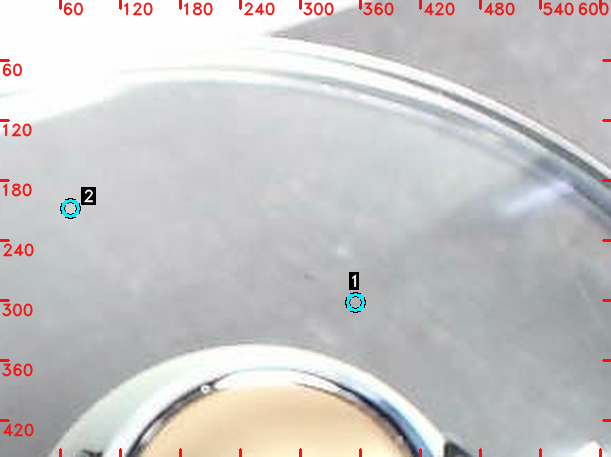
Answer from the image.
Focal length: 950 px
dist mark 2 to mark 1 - 0.232 m.
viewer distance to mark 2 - 0.725 m.
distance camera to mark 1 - 0.673 m.
